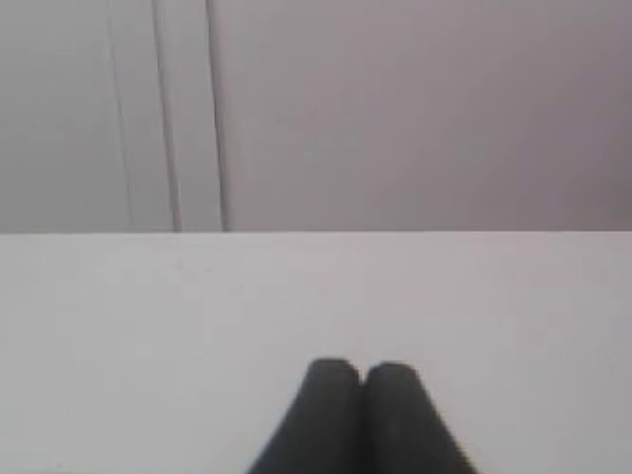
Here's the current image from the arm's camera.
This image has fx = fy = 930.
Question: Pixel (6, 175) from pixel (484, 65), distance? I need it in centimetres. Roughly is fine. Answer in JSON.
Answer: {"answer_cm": 61}

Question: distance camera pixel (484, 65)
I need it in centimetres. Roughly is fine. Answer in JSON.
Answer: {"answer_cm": 106}

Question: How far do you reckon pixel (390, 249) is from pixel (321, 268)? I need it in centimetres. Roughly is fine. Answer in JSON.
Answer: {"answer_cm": 6}

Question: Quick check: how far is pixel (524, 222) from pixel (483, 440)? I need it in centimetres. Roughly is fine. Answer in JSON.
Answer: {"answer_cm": 67}

